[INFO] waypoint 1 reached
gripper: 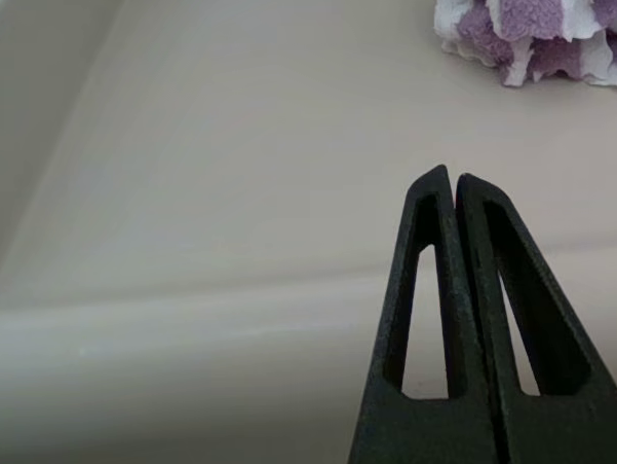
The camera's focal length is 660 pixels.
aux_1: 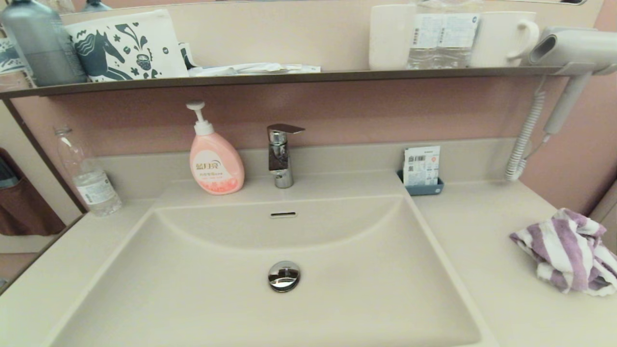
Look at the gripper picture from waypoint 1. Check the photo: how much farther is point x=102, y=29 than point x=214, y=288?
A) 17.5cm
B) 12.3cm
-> B
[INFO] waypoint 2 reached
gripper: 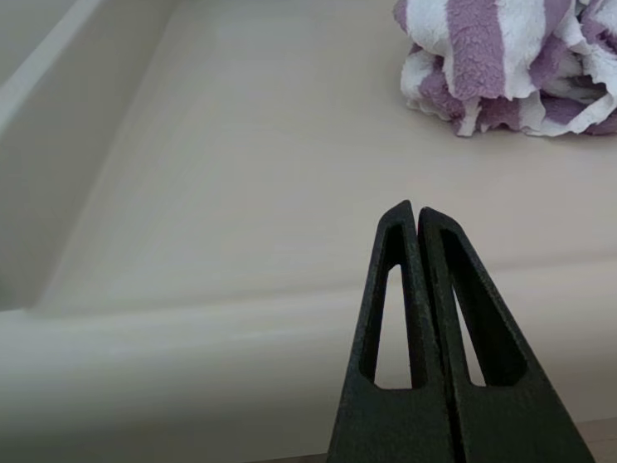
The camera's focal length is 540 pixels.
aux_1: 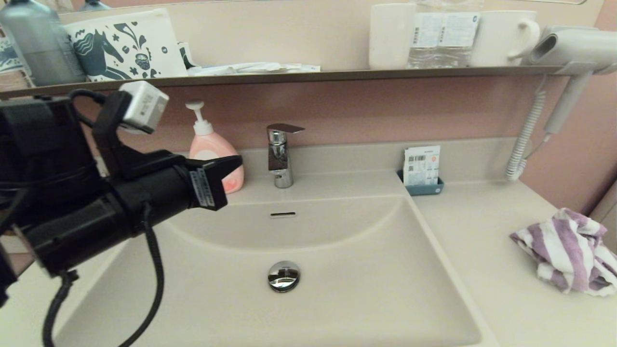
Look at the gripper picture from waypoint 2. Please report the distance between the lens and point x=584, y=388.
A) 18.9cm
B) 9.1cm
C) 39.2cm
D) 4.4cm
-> A
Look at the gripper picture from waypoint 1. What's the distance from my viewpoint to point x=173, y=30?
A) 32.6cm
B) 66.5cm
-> A
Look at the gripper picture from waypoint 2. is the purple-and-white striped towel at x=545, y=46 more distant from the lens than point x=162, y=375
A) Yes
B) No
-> A
